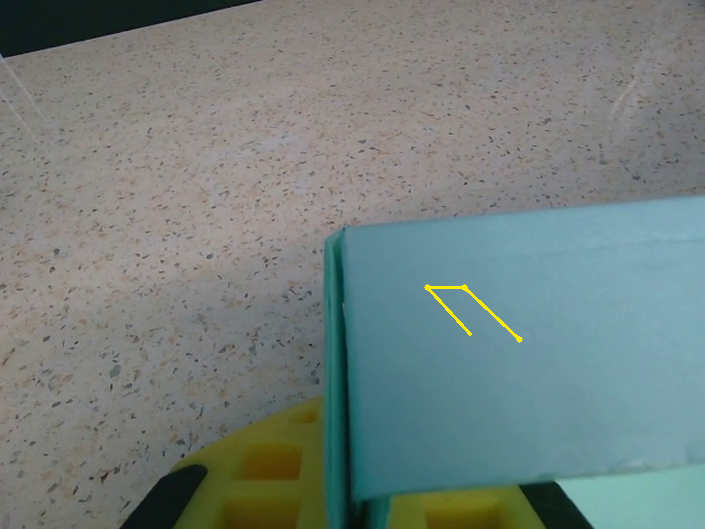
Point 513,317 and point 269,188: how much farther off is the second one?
16.4 cm

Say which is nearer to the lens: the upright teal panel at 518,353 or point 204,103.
the upright teal panel at 518,353

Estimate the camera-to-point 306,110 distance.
27.5 cm

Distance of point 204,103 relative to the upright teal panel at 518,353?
28.7 cm

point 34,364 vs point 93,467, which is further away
point 34,364

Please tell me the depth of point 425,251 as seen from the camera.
7.3 cm

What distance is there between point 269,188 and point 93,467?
14.5 cm

